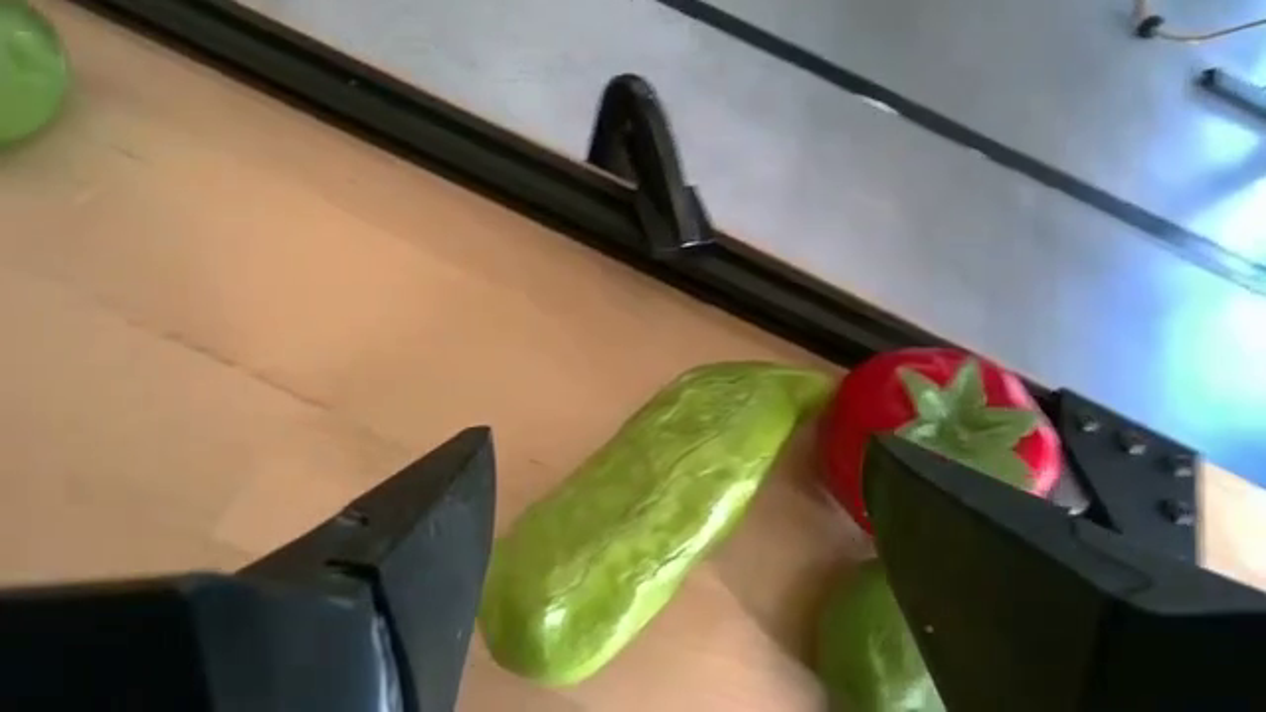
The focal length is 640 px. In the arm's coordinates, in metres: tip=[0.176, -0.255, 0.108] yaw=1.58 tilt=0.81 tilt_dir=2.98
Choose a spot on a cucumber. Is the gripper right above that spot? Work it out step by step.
Cucumber: pixel (643, 509)
Spot straight below the gripper: (618, 539)
Offset right in the picture ~ 0.007 m
Offset up in the picture ~ 0.009 m
Picture right, in the arm's axes = (cos(yaw), sin(yaw)) = (cos(1.58), sin(1.58)) = (-0.009, 1.000)
Picture up, in the arm's axes = (-sin(yaw), cos(yaw)) = (-1.000, -0.009)
Move = offset right * picture right + offset up * picture up = 0.007 * (-0.009, 1.000) + 0.009 * (-1.000, -0.009) = (-0.009, 0.007) m
Target = tip + move = (0.176, -0.255) + (-0.009, 0.007) = (0.167, -0.248) m
Distance to move = sqrt((-0.009)**2 + 0.007**2) = 0.011 m
Lined up (within 0.02 m)? 0.011 < 0.02, so yes
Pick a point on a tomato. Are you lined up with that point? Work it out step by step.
Tomato: pixel (940, 428)
Spot straight below the gripper: (618, 539)
Offset right in the picture ~ 0.097 m
Offset up in the picture ~ 0.033 m
Picture right, in the arm's axes = (cos(yaw), sin(yaw)) = (cos(1.58), sin(1.58)) = (-0.009, 1.000)
Picture up, in the arm's axes = (-sin(yaw), cos(yaw)) = (-1.000, -0.009)
Move = offset right * picture right + offset up * picture up = 0.097 * (-0.009, 1.000) + 0.033 * (-1.000, -0.009) = (-0.034, 0.097) m
Target = tip + move = (0.176, -0.255) + (-0.034, 0.097) = (0.142, -0.158) m
Distance to move = sqrt((-0.034)**2 + 0.097**2) = 0.103 m
Lined up (within 0.02 m)? 0.103 >= 0.02, so no
